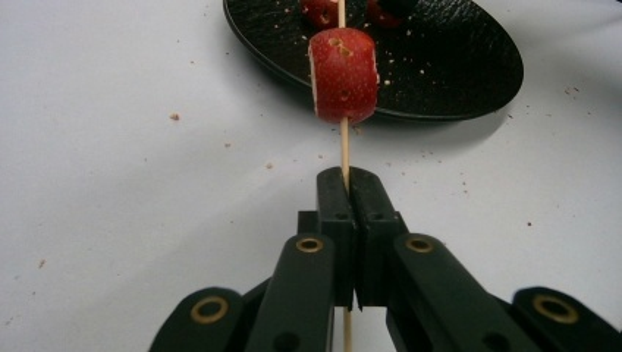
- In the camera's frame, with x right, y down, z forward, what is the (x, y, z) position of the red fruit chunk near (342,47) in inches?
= 0.3, -1.3, 3.3
